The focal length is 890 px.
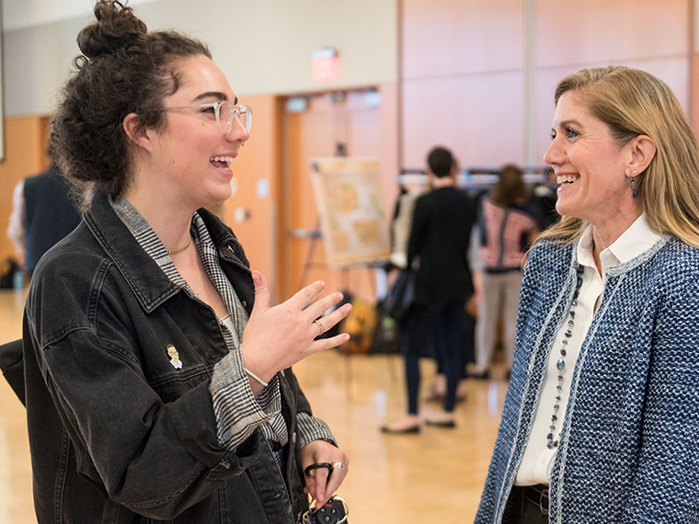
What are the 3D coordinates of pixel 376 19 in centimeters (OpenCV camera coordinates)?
(31, -276, 1016)

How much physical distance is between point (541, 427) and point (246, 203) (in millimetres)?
10254

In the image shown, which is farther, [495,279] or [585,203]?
[495,279]

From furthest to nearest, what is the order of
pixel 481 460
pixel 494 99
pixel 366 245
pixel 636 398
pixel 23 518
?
pixel 494 99 > pixel 366 245 > pixel 481 460 > pixel 23 518 > pixel 636 398

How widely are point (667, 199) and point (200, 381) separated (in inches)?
37.4

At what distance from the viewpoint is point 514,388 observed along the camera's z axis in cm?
185

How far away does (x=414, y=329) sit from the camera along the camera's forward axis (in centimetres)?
581

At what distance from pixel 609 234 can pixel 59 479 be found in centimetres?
112

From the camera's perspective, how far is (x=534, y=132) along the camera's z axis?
28.0ft

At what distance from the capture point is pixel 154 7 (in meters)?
12.0

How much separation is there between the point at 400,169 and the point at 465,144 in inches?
35.9

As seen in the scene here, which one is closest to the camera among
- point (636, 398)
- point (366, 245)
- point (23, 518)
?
point (636, 398)

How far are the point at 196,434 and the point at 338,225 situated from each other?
18.9 feet

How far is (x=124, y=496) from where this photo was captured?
1.31 m

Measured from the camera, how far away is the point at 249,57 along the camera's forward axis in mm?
11746

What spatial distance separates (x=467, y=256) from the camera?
19.3 ft

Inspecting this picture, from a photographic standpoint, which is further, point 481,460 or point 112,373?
point 481,460

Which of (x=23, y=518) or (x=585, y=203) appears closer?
(x=585, y=203)

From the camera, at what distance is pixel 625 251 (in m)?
1.70

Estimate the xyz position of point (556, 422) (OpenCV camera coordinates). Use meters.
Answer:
(0.40, 0.31, 1.71)

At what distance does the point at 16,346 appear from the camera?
5.15 feet

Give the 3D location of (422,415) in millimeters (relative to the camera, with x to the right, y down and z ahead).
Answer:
(505, 1062, 6124)

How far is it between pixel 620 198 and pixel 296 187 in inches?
390
